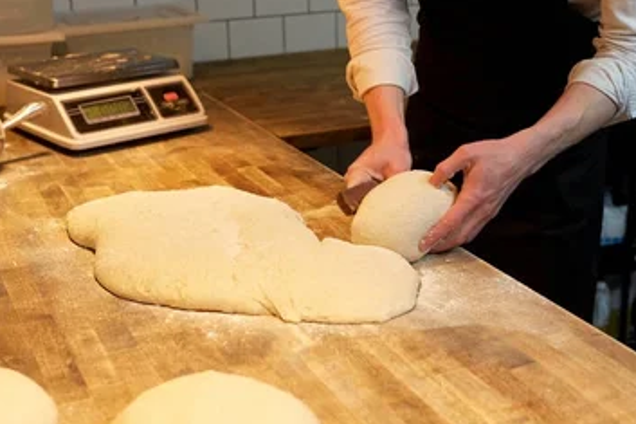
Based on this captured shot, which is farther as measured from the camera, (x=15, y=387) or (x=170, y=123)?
(x=170, y=123)

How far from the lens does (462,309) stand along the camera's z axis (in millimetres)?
1116

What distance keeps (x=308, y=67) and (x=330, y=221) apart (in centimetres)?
104

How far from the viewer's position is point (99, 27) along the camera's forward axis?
81.0 inches

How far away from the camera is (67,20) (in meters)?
2.14

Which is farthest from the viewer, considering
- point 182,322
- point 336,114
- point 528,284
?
point 336,114

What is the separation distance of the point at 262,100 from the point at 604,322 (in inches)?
40.1

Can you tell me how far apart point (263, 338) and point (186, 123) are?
2.58 ft

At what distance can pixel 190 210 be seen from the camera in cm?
135

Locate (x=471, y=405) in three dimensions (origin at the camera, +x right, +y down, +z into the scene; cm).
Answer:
(14, 17, 92)

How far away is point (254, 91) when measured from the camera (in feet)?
7.10

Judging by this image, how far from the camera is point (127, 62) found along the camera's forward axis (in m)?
1.84

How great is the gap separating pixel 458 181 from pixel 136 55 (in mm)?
669

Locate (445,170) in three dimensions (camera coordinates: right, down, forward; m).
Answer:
(0.17, -0.05, 1.32)

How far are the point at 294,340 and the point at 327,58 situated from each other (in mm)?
1471

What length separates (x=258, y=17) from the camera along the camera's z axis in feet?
7.96

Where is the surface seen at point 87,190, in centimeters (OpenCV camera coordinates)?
(-34, -3, 153)

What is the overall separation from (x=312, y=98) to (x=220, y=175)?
569 millimetres

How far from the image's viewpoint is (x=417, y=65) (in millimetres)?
1758

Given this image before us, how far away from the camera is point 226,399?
2.95ft

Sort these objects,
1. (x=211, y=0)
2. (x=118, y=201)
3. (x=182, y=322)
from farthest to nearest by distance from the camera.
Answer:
(x=211, y=0), (x=118, y=201), (x=182, y=322)

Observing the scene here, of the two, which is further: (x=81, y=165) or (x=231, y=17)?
(x=231, y=17)
